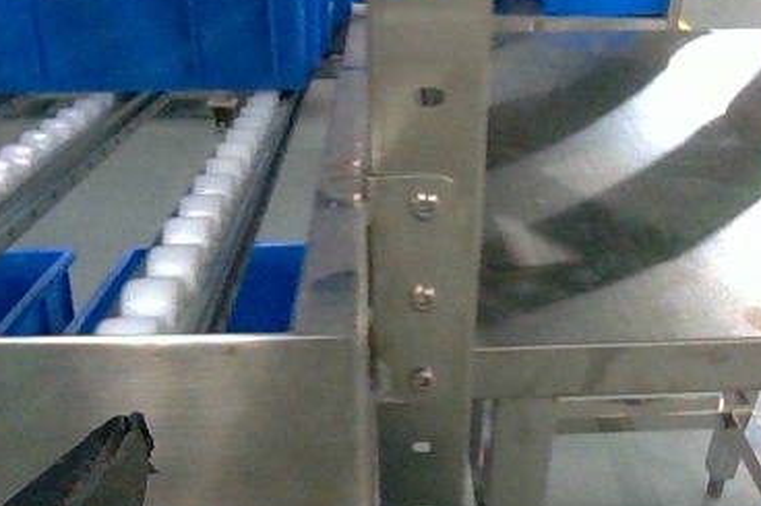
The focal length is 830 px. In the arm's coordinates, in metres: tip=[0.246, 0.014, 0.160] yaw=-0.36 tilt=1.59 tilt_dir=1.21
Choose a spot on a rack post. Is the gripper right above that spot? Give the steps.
Rack post: pixel (429, 255)
Going straight down, the gripper lands: below the image
Error right in the image ≈ -0.002 m
Error up in the image ≈ 0.233 m
Image right, in the arm's axes = (cos(yaw), sin(yaw)) = (cos(-0.36), sin(-0.36)) = (0.936, -0.352)
Image up, in the arm's axes = (-sin(yaw), cos(yaw)) = (0.352, 0.936)
Move = error right × image right + error up × image up = -0.002 × (0.936, -0.352) + 0.233 × (0.352, 0.936) = (0.080, 0.219) m
New position = tip + move = (0.246, 0.014) + (0.080, 0.219) = (0.326, 0.233) m
Distance to move = √(0.080² + 0.219²) = 0.233 m
Lined up (within 0.02 m)? 0.233 ≥ 0.02, so no
